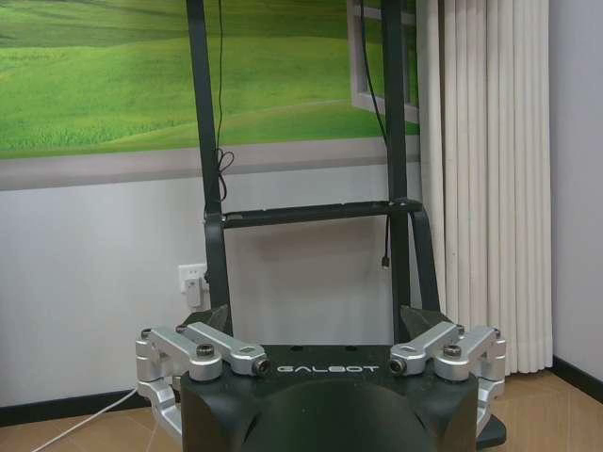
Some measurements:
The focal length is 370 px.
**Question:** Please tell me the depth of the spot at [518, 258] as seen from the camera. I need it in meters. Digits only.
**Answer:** 1.082

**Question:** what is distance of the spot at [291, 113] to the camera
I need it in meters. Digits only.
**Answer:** 1.087

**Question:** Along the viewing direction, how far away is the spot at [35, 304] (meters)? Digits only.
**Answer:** 1.053

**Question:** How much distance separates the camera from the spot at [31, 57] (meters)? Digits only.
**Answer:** 0.973

